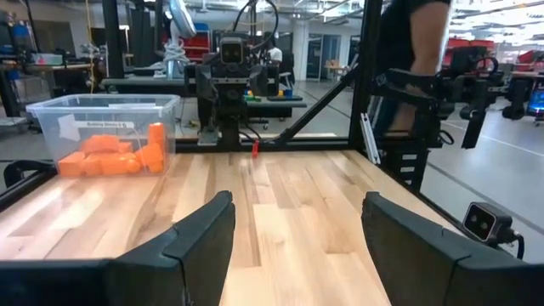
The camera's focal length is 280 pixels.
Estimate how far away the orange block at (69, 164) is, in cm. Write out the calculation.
Actual size ≈ 4.6 cm
Endpoints: (58, 164), (82, 164)
Size in pixels = 82 − 58 = 24 px
Distance = focal length × actual size / size in pixels = 280 × 4.6 / 24 = 53.7 cm
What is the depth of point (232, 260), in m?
0.354
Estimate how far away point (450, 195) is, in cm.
243.2
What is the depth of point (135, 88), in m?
1.029
